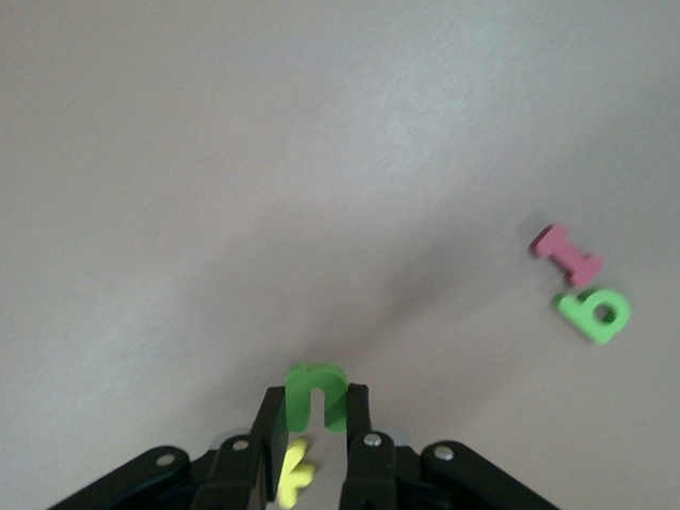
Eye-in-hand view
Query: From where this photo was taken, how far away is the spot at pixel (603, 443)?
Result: 21.8cm
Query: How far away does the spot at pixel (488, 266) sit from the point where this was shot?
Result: 21.0cm
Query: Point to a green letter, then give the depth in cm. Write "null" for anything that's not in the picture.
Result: (336, 399), 15.3cm
